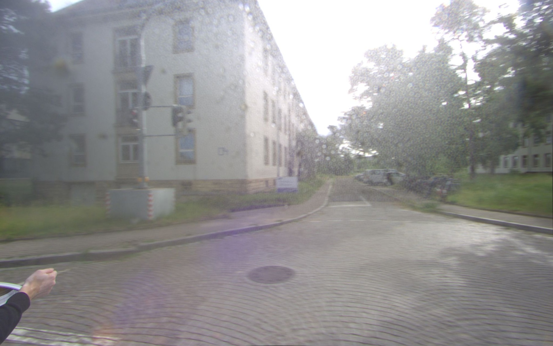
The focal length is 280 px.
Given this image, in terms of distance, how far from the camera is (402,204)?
1372 centimetres

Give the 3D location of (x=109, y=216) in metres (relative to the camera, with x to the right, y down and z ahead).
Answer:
(-4.88, 1.08, 8.25)

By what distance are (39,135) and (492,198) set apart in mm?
23833

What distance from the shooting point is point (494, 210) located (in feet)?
34.1

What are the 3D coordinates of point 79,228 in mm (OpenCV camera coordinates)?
(-5134, 1266, 7371)

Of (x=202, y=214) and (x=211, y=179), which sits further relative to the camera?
(x=211, y=179)

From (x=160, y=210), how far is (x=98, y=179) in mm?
14522

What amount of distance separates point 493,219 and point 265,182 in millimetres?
15533

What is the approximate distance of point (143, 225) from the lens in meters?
7.96

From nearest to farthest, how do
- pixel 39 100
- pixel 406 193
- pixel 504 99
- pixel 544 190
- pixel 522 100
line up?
pixel 522 100, pixel 504 99, pixel 544 190, pixel 39 100, pixel 406 193

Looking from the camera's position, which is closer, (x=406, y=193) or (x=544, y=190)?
(x=544, y=190)

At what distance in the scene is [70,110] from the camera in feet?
59.6

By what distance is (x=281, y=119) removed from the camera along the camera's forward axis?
29218 mm

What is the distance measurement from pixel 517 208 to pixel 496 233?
4224mm

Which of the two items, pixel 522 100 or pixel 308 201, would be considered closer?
pixel 522 100

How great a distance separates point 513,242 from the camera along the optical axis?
609cm

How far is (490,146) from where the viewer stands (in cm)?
4020

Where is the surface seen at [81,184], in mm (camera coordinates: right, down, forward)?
(-14412, 420, 20846)

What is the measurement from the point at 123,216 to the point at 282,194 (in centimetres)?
906

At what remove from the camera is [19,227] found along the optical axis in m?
7.26

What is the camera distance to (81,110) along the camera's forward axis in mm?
22632

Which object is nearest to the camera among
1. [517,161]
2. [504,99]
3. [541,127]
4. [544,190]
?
[504,99]

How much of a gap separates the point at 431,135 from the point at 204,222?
932 inches
